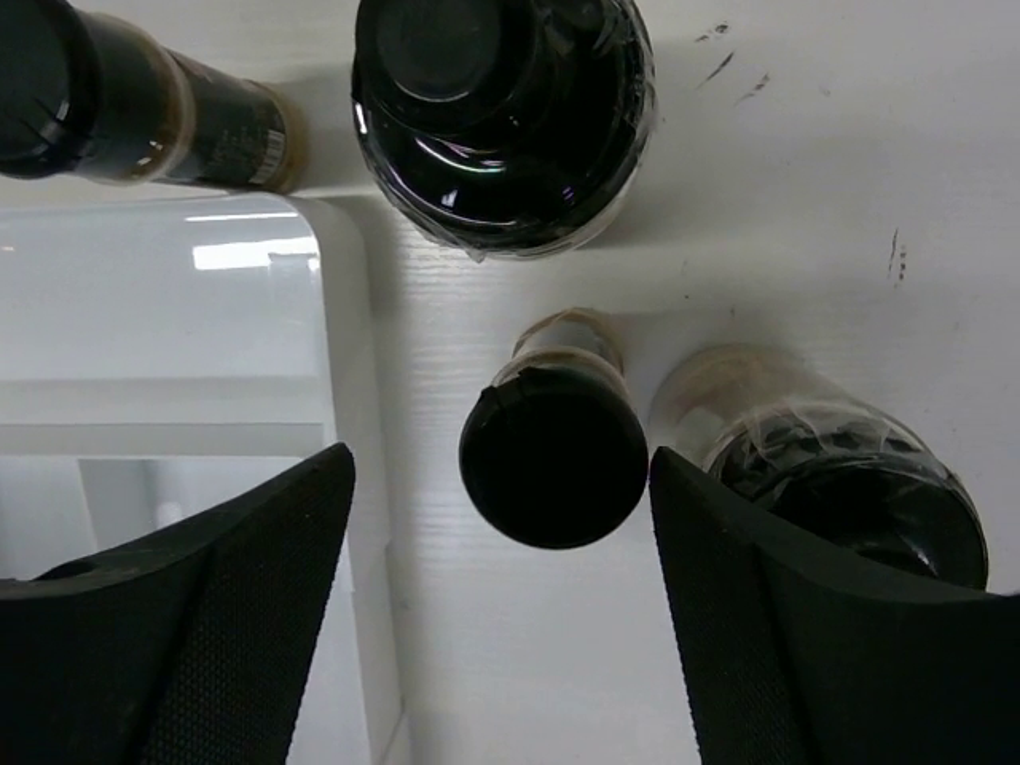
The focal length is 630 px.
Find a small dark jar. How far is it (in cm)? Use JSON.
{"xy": [553, 455], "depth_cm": 12.8}
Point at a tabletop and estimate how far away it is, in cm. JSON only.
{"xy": [797, 209], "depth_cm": 21.3}
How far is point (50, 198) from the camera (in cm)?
24.0
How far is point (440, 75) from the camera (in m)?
0.083
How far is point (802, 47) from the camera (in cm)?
20.1
